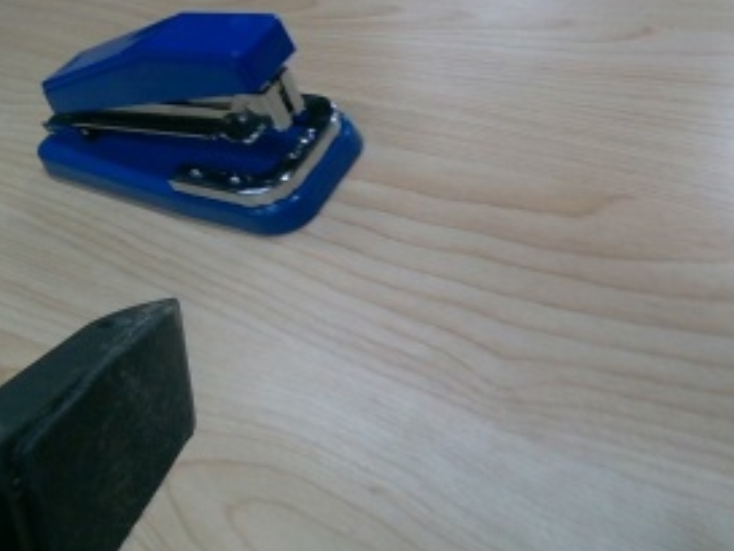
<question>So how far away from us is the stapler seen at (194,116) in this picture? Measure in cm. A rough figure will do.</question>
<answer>21 cm</answer>
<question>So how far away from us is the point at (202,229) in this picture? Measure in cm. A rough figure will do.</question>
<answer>21 cm</answer>
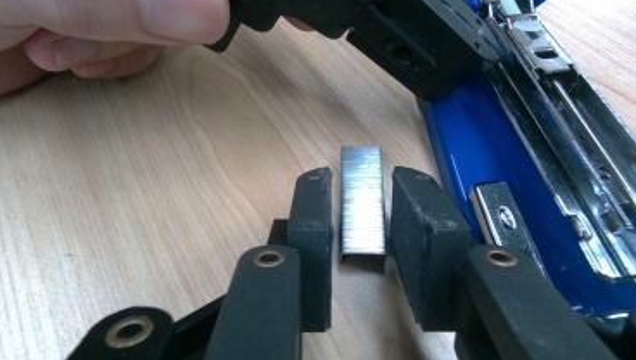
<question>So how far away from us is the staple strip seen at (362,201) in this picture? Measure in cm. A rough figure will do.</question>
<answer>10 cm</answer>
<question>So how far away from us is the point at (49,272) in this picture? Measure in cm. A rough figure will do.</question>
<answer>11 cm</answer>
